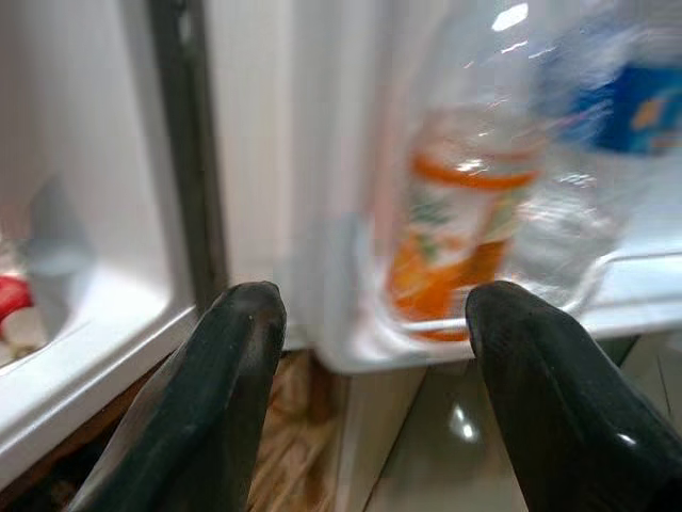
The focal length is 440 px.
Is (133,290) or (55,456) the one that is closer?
(55,456)

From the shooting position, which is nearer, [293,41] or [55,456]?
[293,41]

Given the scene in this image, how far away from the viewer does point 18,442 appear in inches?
8.46

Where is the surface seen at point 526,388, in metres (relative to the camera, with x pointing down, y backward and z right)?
(0.022, -0.072, 0.030)

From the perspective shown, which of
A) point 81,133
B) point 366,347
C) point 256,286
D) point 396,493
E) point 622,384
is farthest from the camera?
point 396,493

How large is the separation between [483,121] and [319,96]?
6.7 centimetres

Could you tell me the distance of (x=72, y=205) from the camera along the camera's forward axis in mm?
316

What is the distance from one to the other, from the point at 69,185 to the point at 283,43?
21.6 cm

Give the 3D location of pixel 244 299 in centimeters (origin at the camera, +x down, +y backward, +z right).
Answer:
(0.8, -8.3, -1.9)

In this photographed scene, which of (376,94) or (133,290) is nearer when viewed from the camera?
(376,94)

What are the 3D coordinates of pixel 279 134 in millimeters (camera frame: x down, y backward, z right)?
(-55, -198, -30)

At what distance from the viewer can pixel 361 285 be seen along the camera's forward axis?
0.19 meters

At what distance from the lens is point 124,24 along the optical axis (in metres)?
0.20

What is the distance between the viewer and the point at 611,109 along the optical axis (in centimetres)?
17.6

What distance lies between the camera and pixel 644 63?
0.17 meters

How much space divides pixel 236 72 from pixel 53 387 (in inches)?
7.63

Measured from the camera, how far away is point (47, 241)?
0.32m

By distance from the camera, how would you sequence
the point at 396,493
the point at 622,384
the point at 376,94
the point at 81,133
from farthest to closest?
1. the point at 396,493
2. the point at 81,133
3. the point at 376,94
4. the point at 622,384

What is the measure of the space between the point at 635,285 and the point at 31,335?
371 mm

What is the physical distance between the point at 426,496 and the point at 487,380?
0.90 metres

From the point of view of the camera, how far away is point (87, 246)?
1.048ft

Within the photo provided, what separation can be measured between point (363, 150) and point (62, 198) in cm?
25.8

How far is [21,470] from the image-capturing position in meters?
0.22
